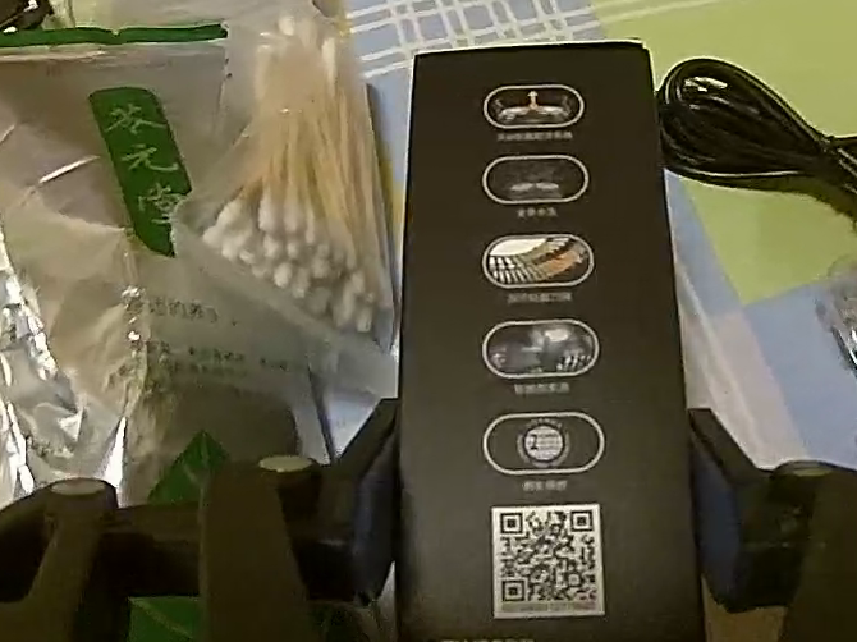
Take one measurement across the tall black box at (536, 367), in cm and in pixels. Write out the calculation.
True size ≈ 4.2 cm
Edges: (397, 374), (683, 361)
Apparent size = √((683 − 397)² + (374 − 361)²) = 286 px
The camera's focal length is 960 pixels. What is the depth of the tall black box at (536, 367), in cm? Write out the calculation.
Distance from the camera = focal length × true size ÷ apparent size = 960 × 4.2 ÷ 286 = 14.1 cm
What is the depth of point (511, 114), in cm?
16.0
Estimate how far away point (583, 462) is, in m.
0.130
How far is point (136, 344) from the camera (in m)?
0.180
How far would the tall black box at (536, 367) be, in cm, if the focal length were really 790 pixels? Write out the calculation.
Distance from the camera = focal length × true size ÷ apparent size = 790 × 4.2 ÷ 286 = 11.6 cm
